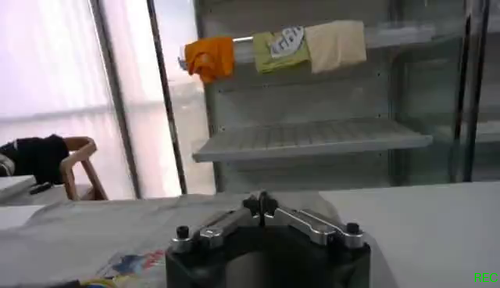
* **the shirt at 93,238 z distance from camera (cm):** 38.8
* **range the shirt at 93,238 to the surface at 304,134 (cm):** 87.6
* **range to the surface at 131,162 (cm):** 178.9
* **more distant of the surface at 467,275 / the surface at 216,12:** surface at 216,12
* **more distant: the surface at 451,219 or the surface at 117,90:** surface at 117,90
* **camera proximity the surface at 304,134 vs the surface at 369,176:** surface at 304,134
